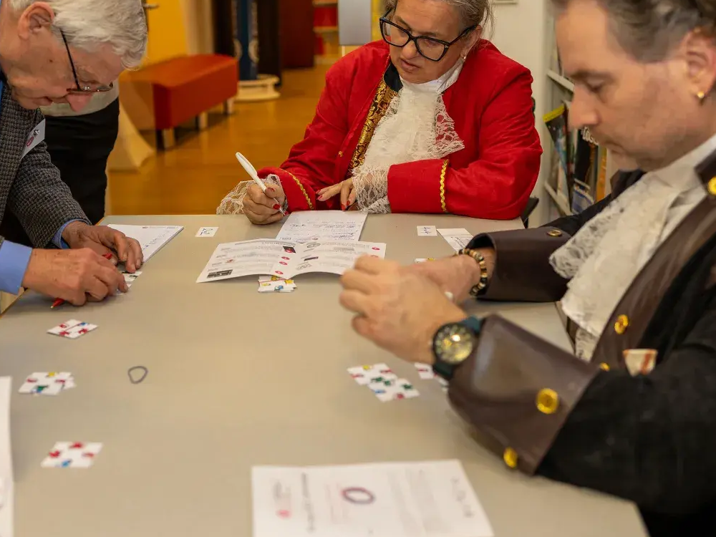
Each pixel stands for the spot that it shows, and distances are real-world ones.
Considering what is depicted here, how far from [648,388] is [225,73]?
7227mm

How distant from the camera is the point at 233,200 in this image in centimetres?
250

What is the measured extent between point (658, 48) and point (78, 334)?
1.09 meters

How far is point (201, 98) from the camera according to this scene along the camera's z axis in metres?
7.32

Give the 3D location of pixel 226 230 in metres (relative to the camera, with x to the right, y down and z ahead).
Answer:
(-0.34, -0.10, 2.25)

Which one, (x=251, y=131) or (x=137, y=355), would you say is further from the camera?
(x=251, y=131)

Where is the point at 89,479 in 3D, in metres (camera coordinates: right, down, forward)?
(-0.36, 0.28, 1.14)

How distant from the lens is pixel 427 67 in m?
2.48

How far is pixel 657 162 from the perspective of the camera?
1.30m

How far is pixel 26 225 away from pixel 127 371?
84 cm

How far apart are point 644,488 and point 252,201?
1385 mm

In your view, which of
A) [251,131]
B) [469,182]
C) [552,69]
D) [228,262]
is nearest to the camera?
[228,262]

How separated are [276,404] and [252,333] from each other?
11.3 inches

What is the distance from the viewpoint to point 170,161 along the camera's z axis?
660 centimetres

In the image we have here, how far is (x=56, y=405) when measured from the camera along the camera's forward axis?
1.33 meters

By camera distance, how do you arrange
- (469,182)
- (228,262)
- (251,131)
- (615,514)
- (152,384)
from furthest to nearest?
(251,131) → (469,182) → (228,262) → (152,384) → (615,514)

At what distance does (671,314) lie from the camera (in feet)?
4.01

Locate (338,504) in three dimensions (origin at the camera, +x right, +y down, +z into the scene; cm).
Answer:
(-2, 29, 108)

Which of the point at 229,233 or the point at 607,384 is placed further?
the point at 229,233

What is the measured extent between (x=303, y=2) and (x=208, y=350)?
929 centimetres

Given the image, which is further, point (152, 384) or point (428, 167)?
point (428, 167)

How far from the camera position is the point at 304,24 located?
10.4m

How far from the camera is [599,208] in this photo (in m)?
1.74
